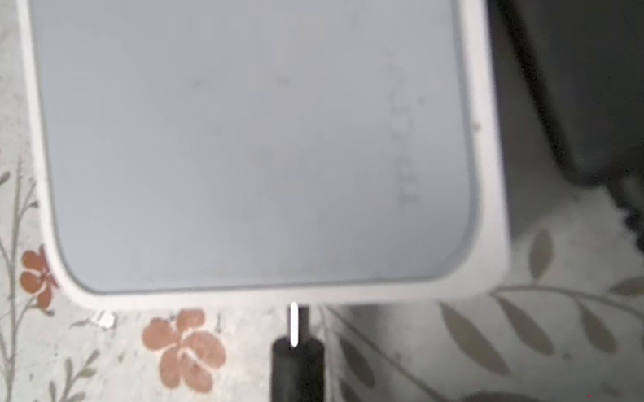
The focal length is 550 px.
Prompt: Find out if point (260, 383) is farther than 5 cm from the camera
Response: yes

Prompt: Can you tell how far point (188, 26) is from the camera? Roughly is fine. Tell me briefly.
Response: I'd estimate 8 cm.

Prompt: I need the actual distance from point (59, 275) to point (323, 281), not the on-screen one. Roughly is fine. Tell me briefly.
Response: Roughly 4 cm.

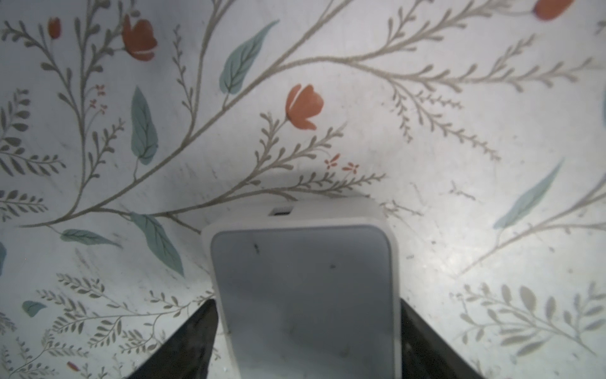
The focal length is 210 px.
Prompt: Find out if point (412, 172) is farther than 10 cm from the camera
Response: no

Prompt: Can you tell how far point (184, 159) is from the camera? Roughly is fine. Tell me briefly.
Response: I'd estimate 10 cm.

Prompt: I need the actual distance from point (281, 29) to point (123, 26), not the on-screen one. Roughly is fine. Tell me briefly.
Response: Roughly 7 cm.

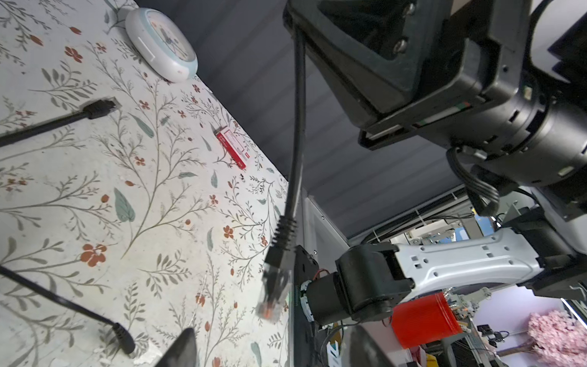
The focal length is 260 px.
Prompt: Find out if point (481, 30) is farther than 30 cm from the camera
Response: no

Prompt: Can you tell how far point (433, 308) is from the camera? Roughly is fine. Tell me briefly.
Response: I'd estimate 70 cm.

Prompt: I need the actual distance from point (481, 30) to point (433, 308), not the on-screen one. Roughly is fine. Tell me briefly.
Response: Roughly 74 cm.

